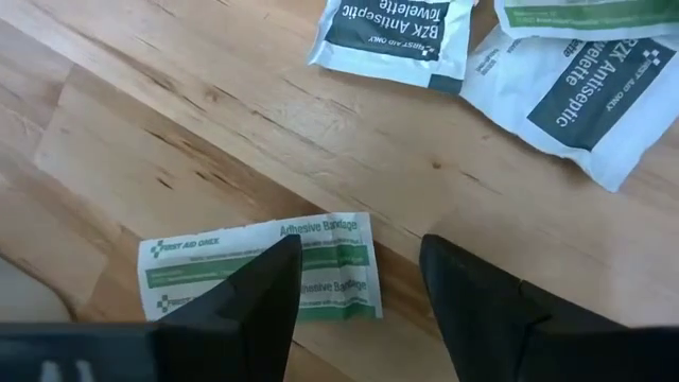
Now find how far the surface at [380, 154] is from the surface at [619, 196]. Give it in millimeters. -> 68 millimeters.
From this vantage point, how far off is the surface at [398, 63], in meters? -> 0.097 meters.
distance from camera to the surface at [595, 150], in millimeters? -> 88 millimeters.
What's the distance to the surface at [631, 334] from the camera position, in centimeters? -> 4.1 centimeters.
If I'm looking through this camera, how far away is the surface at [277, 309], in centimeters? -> 6.8 centimeters.
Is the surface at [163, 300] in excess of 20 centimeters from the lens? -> No.
